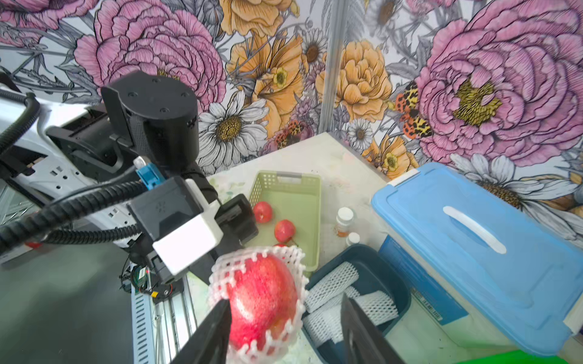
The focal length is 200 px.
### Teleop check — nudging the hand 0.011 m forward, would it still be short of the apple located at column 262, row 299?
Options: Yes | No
Yes

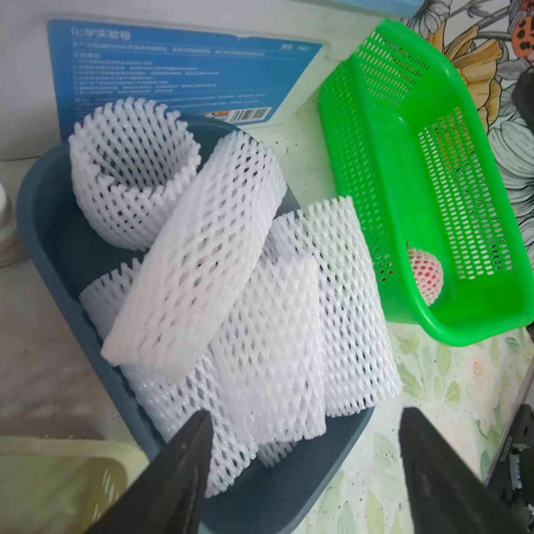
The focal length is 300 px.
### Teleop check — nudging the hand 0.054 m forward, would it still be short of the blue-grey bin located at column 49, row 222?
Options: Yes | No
Yes

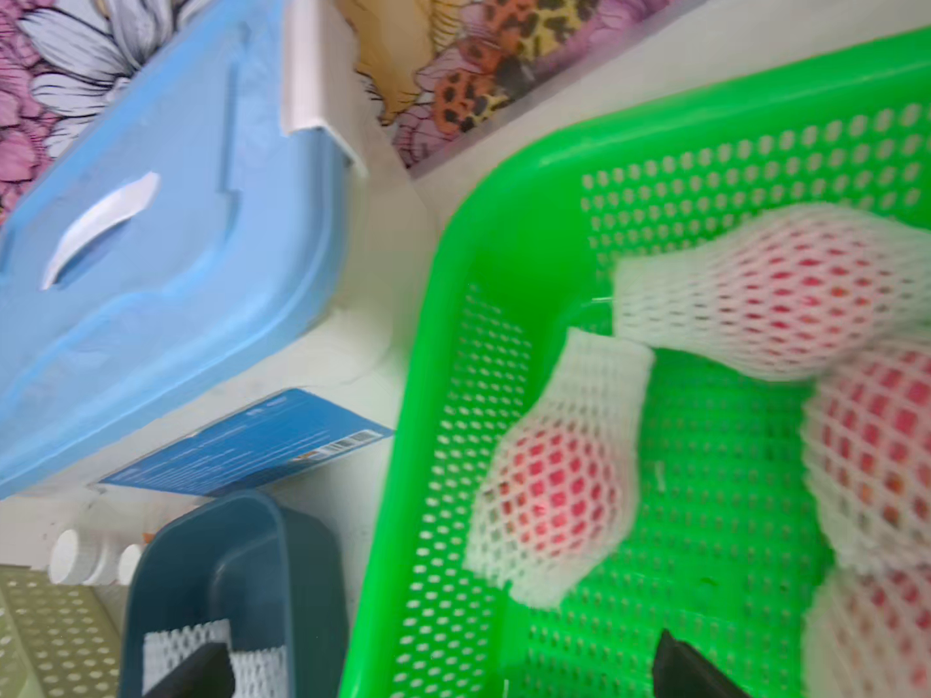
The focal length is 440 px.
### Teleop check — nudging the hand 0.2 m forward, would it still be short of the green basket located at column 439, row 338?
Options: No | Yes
No

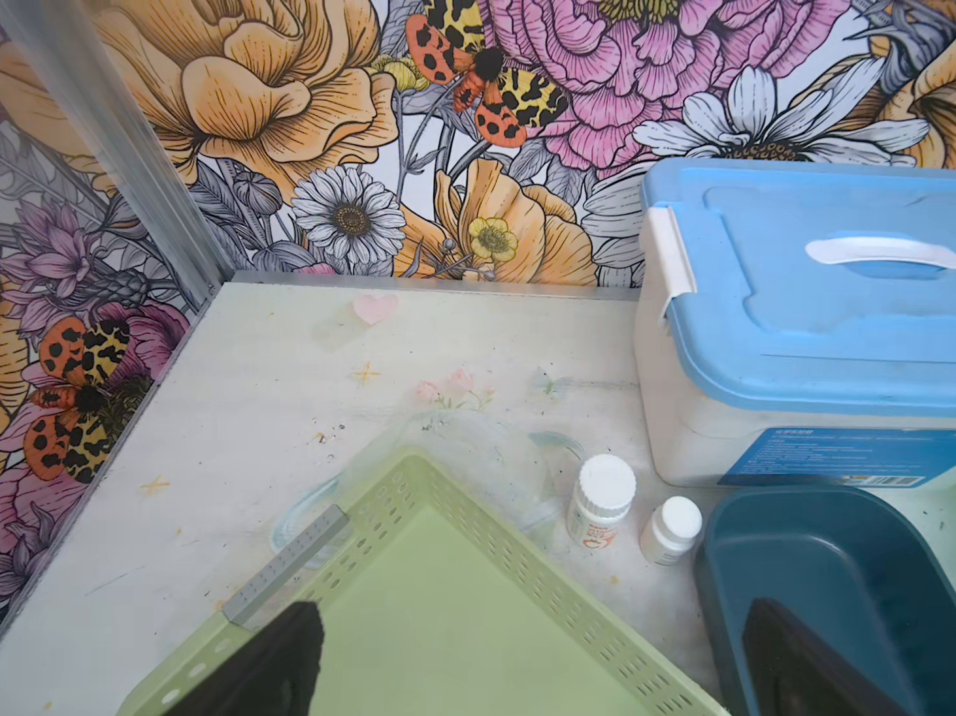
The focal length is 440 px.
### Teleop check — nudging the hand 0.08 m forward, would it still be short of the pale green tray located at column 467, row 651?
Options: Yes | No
Yes

